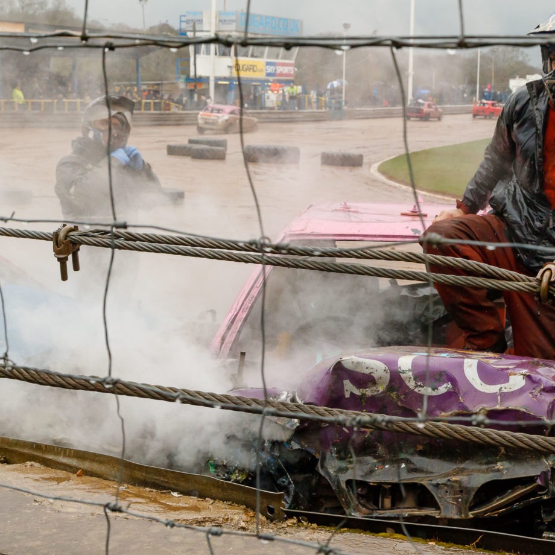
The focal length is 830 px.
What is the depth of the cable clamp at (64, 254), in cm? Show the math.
Endpoints: (61, 226), (67, 279)
Physical span ≈ 17.2 cm
Span in the image = √((67 − 61)² + (279 − 226)²) = 53 px
Depth = focal length × physical span / span in the image = 830 × 17.2 / 53 = 269.4 cm
